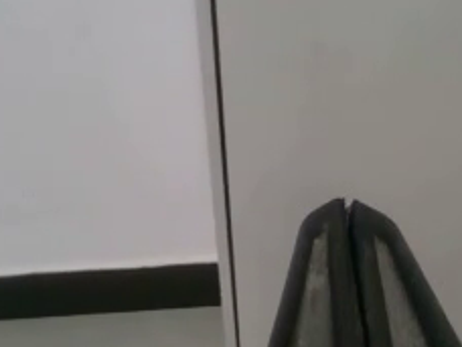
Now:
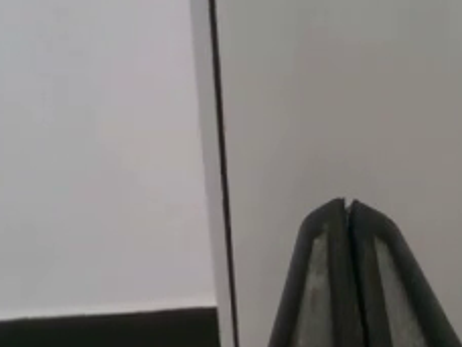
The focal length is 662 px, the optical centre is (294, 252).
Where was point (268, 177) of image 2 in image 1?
[256, 107]
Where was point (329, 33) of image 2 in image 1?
out of view
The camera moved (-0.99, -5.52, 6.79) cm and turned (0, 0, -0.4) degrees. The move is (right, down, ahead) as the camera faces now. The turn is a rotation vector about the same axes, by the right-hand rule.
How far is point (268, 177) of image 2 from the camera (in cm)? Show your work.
Match in image 1: (256, 107)
Lens distortion: small
With the camera's turn undone = (256, 107) rotated by (0, 0, 0.4) degrees = (257, 107)
Parallax in y = 107 - 177 = -70 px
Pixels from centre = 107 - 252 = -145 px
Depth = (focal length × move down - pixels from centre × move ahead) / parallax = (662 × (-5.52) - (-145) × 6.79) / (-70) = (-3654.24 - (-984.55)) / (-70) = -2669.69 / (-70) = 38.1 cm
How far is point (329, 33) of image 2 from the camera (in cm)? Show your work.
Match in image 1: out of view, so can't triangulate
Estimated depth ≈ 33.5 cm
